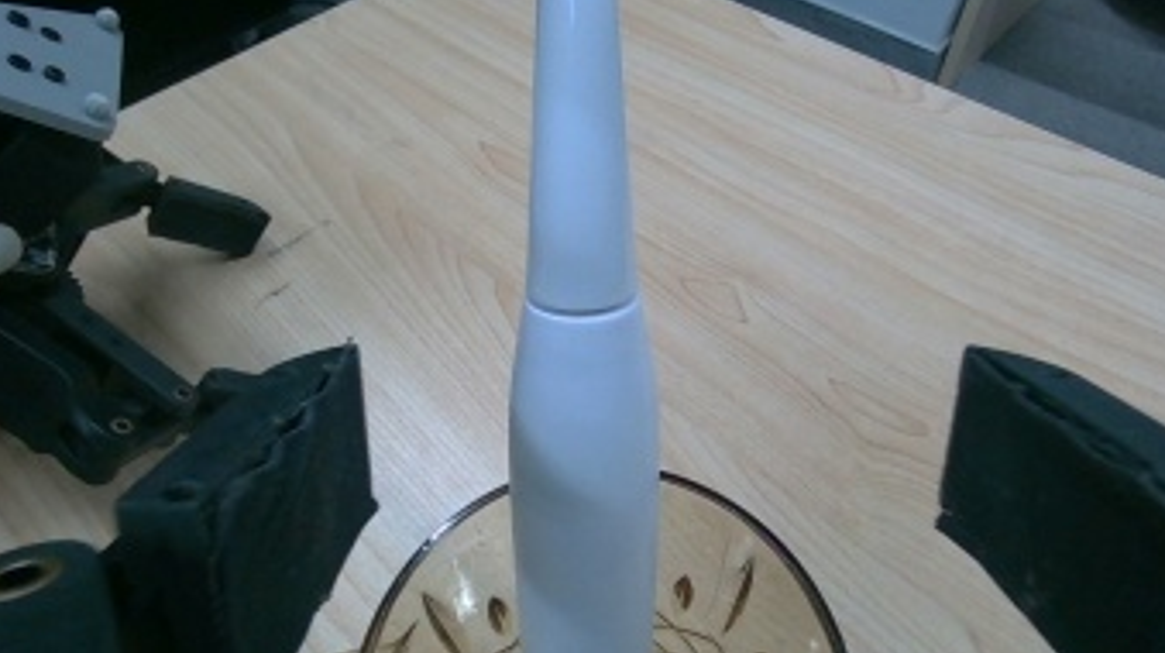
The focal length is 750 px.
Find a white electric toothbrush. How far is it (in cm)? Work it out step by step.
Pixel: (582, 403)
Edges: (520, 336), (644, 336)
Apparent size = 644 − 520 = 124 px
Physical size ≈ 1.7 cm
Depth = focal length × physical size ÷ apparent size = 750 × 1.7 ÷ 124 = 10.3 cm
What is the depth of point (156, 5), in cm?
118.9
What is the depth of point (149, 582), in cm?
6.3
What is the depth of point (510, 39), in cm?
40.1
